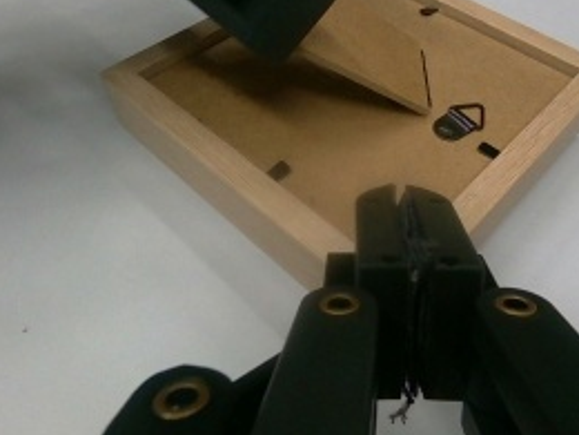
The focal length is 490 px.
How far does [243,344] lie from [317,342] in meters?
0.077

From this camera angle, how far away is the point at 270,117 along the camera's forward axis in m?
0.148

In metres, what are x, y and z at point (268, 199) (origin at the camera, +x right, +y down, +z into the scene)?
(-0.005, -0.005, 0.126)

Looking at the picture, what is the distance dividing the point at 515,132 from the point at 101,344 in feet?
0.433

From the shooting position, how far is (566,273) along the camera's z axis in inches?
5.44

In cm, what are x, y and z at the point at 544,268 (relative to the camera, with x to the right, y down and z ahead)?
(7.8, 1.6, 14.0)

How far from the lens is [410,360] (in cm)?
7.5

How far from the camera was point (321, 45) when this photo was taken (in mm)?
131

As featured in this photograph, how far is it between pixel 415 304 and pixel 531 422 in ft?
0.085

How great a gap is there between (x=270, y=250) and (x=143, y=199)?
5.2cm

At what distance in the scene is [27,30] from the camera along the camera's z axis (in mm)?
230

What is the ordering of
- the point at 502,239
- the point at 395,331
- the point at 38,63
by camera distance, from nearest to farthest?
the point at 395,331
the point at 502,239
the point at 38,63

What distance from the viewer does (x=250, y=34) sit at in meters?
0.110

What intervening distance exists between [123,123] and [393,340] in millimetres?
140

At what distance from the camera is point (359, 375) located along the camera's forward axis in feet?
0.181

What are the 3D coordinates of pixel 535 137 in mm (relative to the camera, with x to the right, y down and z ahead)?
(71, -23, 131)

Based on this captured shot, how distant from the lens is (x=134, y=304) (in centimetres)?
14.5

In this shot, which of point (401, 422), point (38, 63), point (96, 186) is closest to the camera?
point (401, 422)

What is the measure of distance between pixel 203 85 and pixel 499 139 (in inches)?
3.68

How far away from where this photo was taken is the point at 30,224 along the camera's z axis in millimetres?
165

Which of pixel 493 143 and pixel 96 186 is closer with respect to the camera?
pixel 493 143

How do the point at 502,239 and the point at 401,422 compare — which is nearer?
the point at 401,422

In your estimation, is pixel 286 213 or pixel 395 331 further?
pixel 286 213
